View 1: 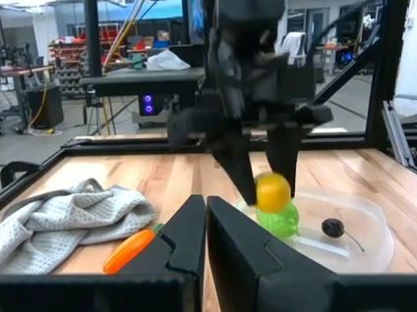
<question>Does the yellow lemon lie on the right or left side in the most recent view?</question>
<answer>right</answer>
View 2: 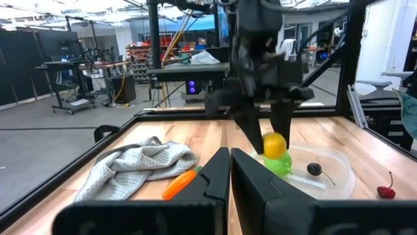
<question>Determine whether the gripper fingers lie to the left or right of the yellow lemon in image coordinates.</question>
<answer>left</answer>
